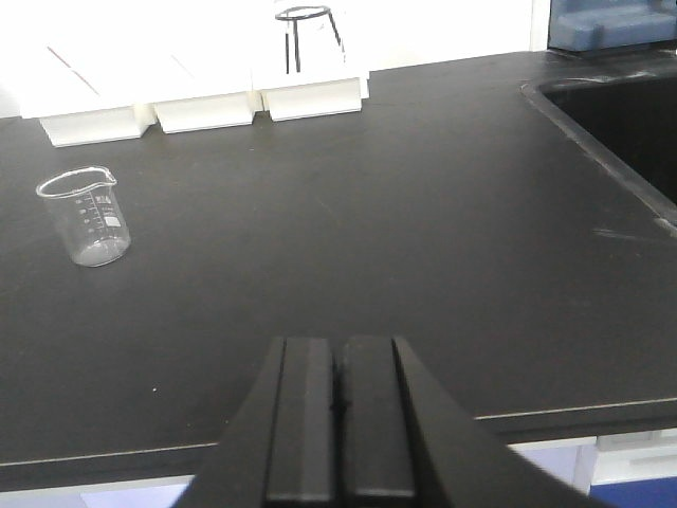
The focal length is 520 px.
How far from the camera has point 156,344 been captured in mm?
375

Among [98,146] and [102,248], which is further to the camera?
[98,146]

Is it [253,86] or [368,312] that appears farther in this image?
[253,86]

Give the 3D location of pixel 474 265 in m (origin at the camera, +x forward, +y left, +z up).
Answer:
(0.413, -0.108, -0.022)

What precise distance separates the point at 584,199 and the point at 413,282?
0.639 ft

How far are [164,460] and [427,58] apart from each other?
2.831 ft

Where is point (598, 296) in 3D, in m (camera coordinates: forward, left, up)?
(0.366, -0.181, -0.042)

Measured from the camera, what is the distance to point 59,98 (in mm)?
752

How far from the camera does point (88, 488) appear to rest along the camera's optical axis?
1.002ft

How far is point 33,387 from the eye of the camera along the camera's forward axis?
13.86 inches

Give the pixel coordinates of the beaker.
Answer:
(88, 217)

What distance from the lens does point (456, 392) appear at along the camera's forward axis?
12.16 inches

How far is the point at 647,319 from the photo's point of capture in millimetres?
342

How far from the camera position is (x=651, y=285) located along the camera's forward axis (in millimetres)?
369

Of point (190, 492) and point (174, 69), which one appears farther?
point (174, 69)

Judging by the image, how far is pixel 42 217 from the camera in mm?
576

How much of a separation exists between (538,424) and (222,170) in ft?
1.52

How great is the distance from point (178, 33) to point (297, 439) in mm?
937
